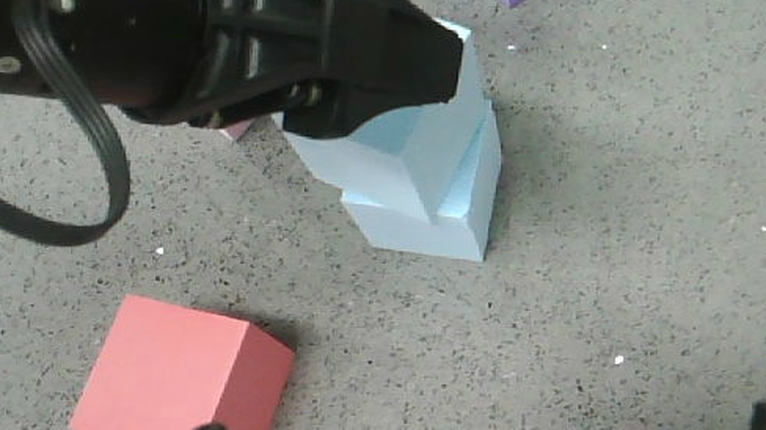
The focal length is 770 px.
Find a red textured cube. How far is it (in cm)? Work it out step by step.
Location: (179, 369)
Edges: (98, 359), (275, 407)
Size in pixels = sqrt((275 - 98)**2 + (407 - 359)**2) = 183 px
True size ~ 8.0 cm
Distance = focal length * true size / size in pixels = 770 * 8.0 / 183 = 33.7 cm
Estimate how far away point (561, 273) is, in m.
0.389
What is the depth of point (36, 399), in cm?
39.7
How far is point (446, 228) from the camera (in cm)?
35.6
